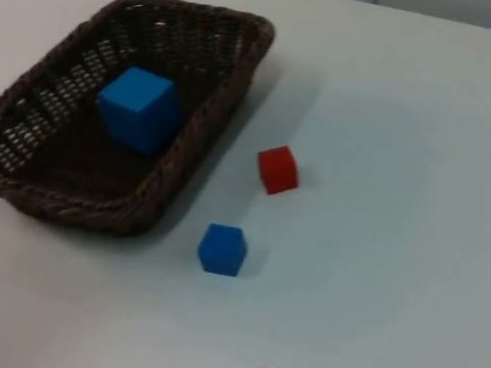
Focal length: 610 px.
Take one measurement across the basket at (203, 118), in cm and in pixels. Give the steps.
Physical size ≈ 18.8 cm
Edges: (49, 51), (202, 160)
Size in pixels = √((202 − 49)² + (160 − 51)²) = 188 px
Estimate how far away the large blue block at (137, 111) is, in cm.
57.0
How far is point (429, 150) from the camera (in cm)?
58.2
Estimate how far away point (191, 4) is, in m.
0.646
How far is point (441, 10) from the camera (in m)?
0.767
